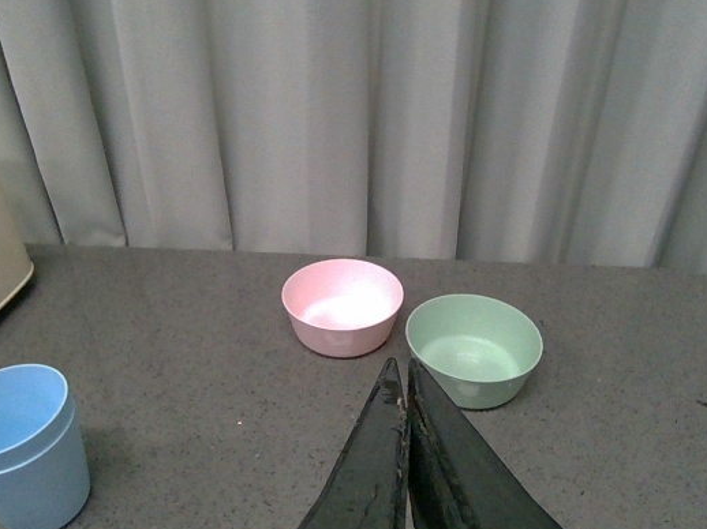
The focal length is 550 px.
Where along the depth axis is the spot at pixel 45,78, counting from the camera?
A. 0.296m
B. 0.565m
B. 0.565m
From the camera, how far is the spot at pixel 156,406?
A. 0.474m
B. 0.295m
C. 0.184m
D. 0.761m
A. 0.474m
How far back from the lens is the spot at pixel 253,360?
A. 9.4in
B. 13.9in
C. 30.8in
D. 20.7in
D. 20.7in
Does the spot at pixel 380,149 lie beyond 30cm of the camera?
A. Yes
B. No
A. Yes
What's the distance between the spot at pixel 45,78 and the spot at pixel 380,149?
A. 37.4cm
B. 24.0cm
A. 37.4cm
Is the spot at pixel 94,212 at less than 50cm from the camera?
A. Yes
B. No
B. No
